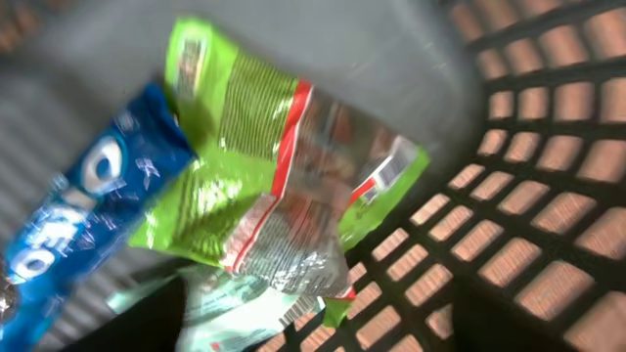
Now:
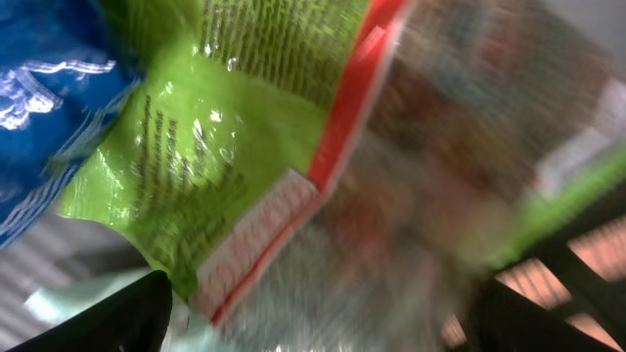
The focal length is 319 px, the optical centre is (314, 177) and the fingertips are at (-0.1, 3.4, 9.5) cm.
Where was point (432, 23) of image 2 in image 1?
[311, 124]
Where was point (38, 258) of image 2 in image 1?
[107, 278]
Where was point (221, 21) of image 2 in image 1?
[226, 131]
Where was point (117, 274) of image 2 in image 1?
[155, 280]
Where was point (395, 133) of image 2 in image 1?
[305, 166]
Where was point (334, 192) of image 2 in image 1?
[283, 197]
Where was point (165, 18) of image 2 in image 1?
[195, 128]
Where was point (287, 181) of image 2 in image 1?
[261, 198]
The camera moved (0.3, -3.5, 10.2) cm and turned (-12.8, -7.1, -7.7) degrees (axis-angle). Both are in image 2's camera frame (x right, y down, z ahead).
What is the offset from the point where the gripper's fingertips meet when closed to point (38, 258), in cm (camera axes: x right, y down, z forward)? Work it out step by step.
In image 1: (107, 278)
Lens distortion: small
Without the rotation = (107, 278) rotated by (12.8, 7.1, 7.7) degrees = (159, 177)
Parallax in x = 159 - 38 = 121 px
Pixels from centre = 159 - 314 = -155 px
Depth = (focal length * move right - pixels from centre * move ahead) / parallax = (319 * 0.3 - (-155) * 10.2) / 121 = (95.7 - (-1581)) / 121 = 1676.7 / 121 = 13.9 cm
Right of the camera ≈ -12.2 cm
Down from the camera ≈ 3.6 cm
Offset = (right, down, depth) - fingertips = (-12.2, 3.6, 13.9) - (-0.1, 3.4, 9.5) = (-12.1, 0.2, 4.4) cm
Is that point where the fingertips would close? no
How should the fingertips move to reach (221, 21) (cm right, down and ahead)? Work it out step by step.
In image 1: (226, 131)
Lens distortion: small
Without the rotation = (226, 131) rotated by (12.8, 7.1, 7.7) degrees = (275, 47)
Parallax in x = 275 - 221 = 54 px
Pixels from centre = 275 - 314 = -39 px
Depth = (focal length * move right - pixels from centre * move ahead) / parallax = (319 * 0.3 - (-39) * 10.2) / 54 = (95.7 - (-397.8)) / 54 = 493.5 / 54 = 9.1 cm
Right of the camera = (x - centre x) * depth / focal length = (221 - 314) * 9.1 / 319 = -2.7 cm
Down from the camera = (y - centre y) * depth / focal length = (21 - 177) * 9.1 / 319 = -4.5 cm
Offset = (right, down, depth) - fingertips = (-2.7, -4.5, 9.1) - (-0.1, 3.4, 9.5) = (-2.6, -7.9, -0.4) cm
Is that point where the fingertips would close? no
